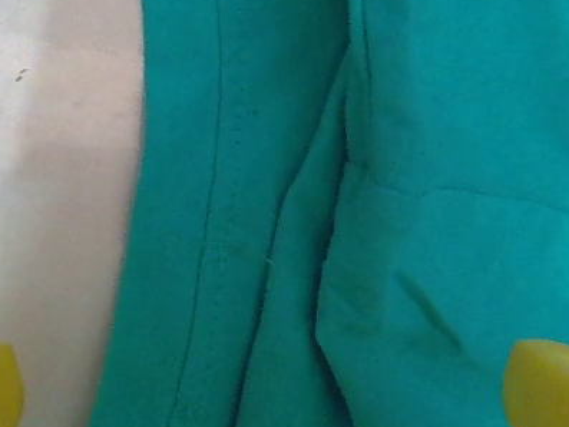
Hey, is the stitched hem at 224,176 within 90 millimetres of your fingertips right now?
Yes.

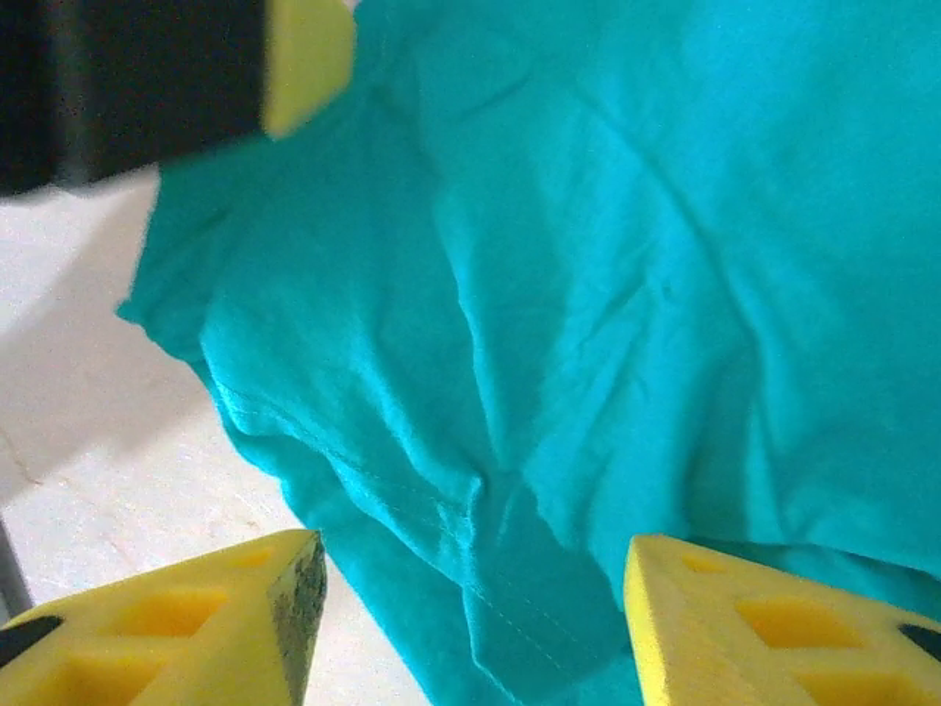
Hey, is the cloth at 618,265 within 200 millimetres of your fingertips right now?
Yes.

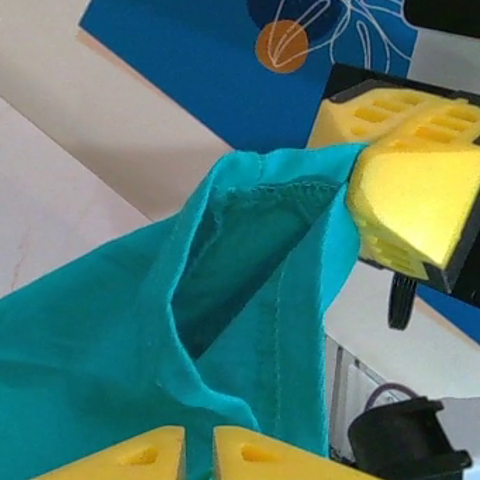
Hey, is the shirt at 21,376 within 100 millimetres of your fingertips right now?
Yes.

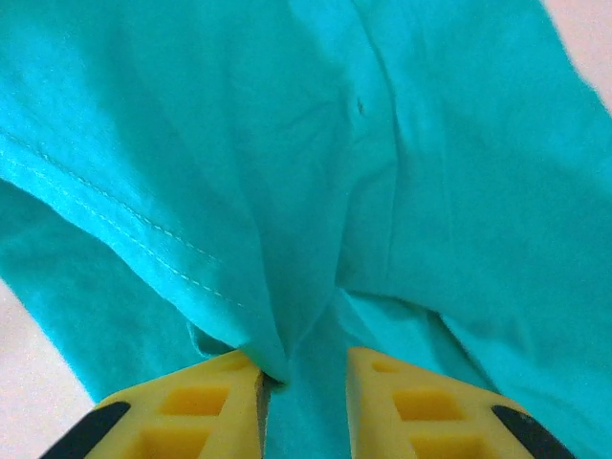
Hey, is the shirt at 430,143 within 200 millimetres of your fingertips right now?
Yes.

